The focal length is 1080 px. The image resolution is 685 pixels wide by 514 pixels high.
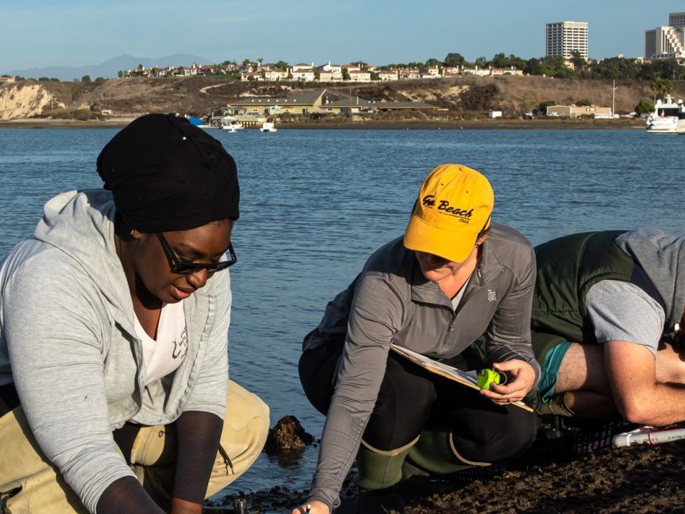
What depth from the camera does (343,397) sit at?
12.3ft

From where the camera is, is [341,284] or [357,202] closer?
[341,284]

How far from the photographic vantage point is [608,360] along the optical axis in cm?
438

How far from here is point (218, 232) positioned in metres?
2.74

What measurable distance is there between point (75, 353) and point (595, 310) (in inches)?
96.5

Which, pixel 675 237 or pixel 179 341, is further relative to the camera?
pixel 675 237

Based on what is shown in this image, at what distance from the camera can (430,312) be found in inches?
161

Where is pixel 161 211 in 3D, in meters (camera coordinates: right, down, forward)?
(-0.45, -0.11, 2.66)

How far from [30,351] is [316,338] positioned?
2.05 metres

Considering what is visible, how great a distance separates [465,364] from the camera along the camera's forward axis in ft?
14.6

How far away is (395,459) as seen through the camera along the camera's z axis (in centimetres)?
457

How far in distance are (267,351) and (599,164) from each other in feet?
138

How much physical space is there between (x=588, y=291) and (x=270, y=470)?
211cm

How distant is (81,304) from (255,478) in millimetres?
3079

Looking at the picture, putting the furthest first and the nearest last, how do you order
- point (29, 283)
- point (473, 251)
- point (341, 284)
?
point (341, 284)
point (473, 251)
point (29, 283)

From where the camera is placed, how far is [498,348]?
4348 millimetres

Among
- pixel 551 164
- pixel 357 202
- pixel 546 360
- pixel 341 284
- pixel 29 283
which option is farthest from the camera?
pixel 551 164

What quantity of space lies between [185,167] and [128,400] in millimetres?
817

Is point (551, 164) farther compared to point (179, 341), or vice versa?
point (551, 164)

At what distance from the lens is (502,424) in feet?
14.2

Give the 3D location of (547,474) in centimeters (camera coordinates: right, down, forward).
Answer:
(81, 85, 429)

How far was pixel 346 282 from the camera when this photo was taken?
12.2 metres

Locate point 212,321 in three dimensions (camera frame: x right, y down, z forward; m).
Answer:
(-0.39, 0.19, 3.20)
